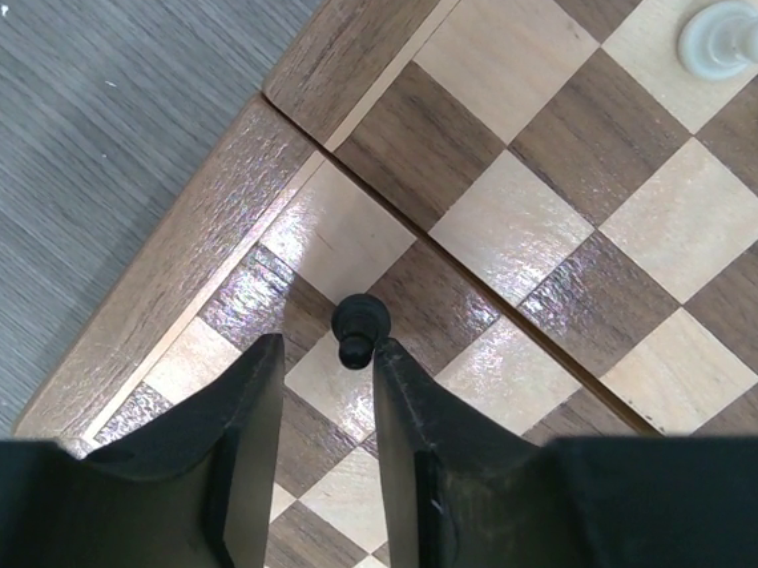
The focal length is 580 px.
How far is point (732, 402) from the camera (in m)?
0.152
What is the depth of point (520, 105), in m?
0.134
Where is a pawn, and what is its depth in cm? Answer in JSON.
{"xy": [732, 37], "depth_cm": 12.2}
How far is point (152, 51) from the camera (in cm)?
16.6
